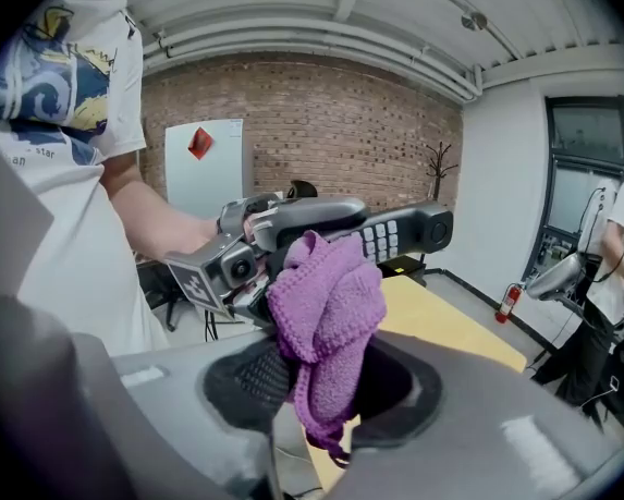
Find the depth of the surface at [279, 123].

126 centimetres

Based on this photo, what's the distance between the black handset at [405, 231] and the surface at [435, 280]?

247 centimetres

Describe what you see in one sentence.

My gripper is holding a purple cloth up against a dark telephone handset with a keypad, in a room with a brick wall, a yellow tabletop and people standing at either side.

How much is the distance from the surface at [234, 331] to the surface at [328, 343]?

146 centimetres

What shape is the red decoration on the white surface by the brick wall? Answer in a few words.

A diamond shape.

Where along the depth axis is the surface at [234, 331], counting from the camera?

122 centimetres

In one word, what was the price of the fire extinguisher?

Unknown.

